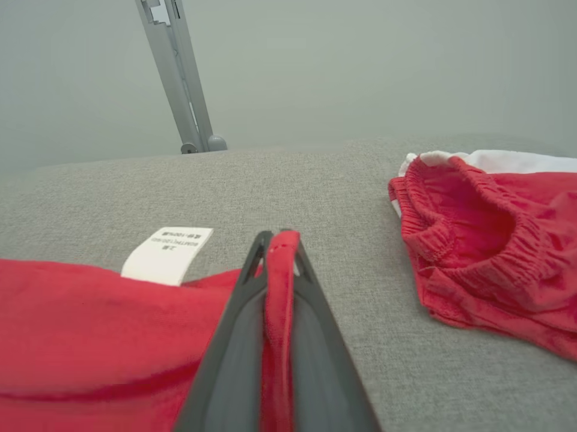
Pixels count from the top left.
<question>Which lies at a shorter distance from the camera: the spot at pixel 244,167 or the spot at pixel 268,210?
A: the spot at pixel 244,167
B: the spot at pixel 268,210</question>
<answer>B</answer>
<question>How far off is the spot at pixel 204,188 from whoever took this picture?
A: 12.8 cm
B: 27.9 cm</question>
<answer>B</answer>
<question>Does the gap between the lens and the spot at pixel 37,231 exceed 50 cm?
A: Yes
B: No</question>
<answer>B</answer>
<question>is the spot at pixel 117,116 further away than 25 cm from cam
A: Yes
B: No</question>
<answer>A</answer>
